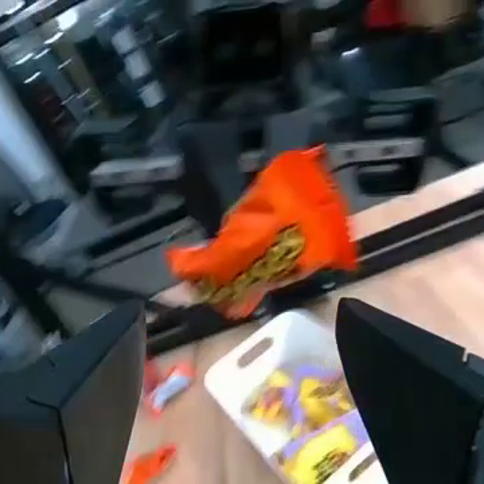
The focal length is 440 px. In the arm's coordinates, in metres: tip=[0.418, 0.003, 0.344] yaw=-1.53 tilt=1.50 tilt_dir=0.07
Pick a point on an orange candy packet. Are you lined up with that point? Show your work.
Orange candy packet: pixel (283, 239)
Where the gripper would land if lowered vertically: below the picture
Offset right in the picture: about 0.015 m
Offset up in the picture: about 0.044 m
Picture right, in the arm's axes = (cos(yaw), sin(yaw)) = (cos(-1.53), sin(-1.53)) = (0.041, -0.999)
Picture up, in the arm's axes = (-sin(yaw), cos(yaw)) = (0.999, 0.041)
Move = offset right * picture right + offset up * picture up = 0.015 * (0.041, -0.999) + 0.044 * (0.999, 0.041) = (0.045, -0.013) m
Target = tip + move = (0.418, 0.003) + (0.045, -0.013) = (0.463, -0.010) m
Length of the move = sqrt(0.045^2 + (-0.013)^2) = 0.047 m
Lined up (within 0.02 m)? 0.047 >= 0.02, so no
